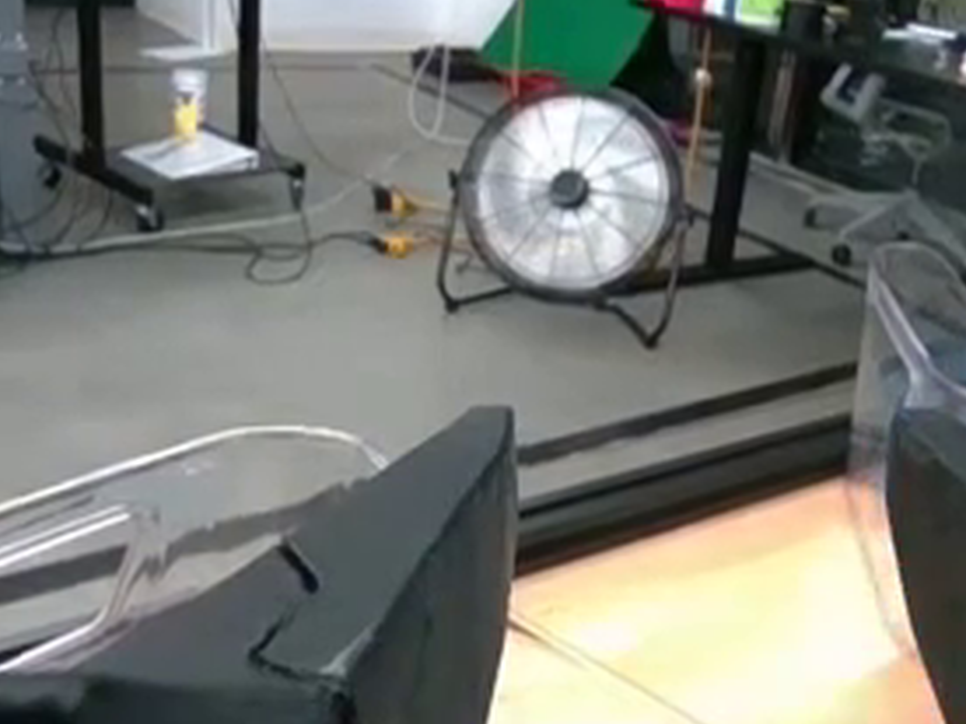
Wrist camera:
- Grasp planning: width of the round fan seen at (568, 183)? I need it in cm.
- 47.8 cm
